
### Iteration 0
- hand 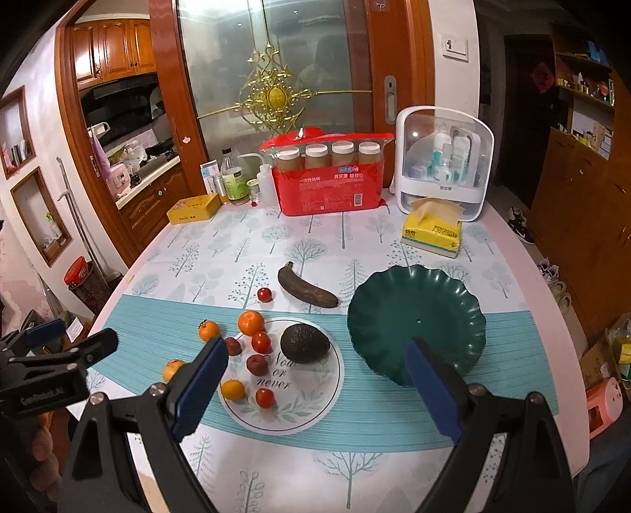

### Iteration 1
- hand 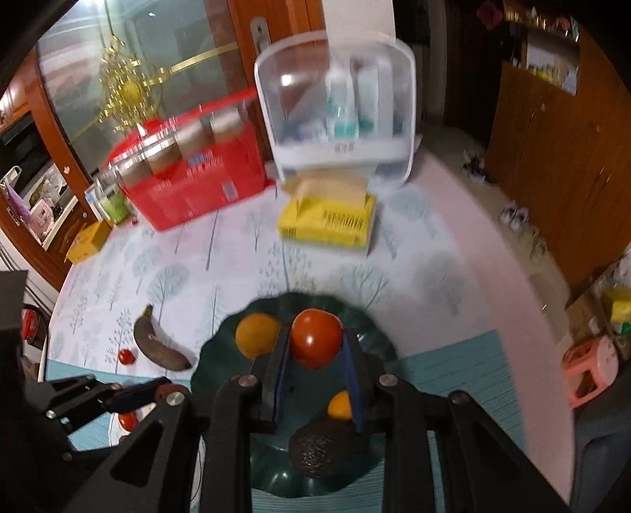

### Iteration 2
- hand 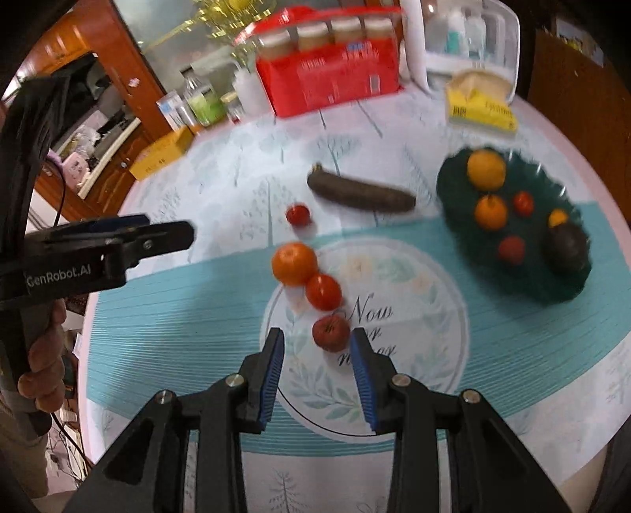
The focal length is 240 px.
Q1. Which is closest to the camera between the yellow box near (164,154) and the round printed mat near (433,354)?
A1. Going with the round printed mat.

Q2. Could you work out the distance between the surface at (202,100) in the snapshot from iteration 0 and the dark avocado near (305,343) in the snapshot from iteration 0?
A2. Best guess: 81.7 cm.

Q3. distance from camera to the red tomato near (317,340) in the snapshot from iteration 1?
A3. Around 10.4 cm.

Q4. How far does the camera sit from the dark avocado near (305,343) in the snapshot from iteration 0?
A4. The dark avocado near (305,343) in the snapshot from iteration 0 sits about 31.7 cm away.

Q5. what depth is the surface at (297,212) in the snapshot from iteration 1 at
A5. Roughly 32.5 cm.

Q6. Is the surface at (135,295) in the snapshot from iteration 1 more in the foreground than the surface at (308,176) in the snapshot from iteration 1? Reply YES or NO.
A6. NO.

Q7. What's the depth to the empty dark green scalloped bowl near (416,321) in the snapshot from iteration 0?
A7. Roughly 36.8 cm from the viewpoint.

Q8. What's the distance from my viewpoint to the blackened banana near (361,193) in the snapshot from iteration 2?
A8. Somewhere near 24.7 cm.

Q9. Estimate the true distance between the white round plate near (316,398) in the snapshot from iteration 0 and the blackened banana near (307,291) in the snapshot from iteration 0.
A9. 17.9 cm or so.

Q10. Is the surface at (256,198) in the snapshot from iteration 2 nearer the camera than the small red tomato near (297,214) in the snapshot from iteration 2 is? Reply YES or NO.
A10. NO.

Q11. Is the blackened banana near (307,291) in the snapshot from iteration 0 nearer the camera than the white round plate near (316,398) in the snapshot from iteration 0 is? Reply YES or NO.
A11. NO.

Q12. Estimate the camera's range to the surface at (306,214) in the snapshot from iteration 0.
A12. It's roughly 64.5 cm from the lens.

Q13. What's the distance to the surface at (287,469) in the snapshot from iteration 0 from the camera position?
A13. 23.0 cm or so.

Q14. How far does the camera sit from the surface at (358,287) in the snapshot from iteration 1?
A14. It's about 31.3 cm away.

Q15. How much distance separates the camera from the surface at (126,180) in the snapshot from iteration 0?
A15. 112.1 cm or so.

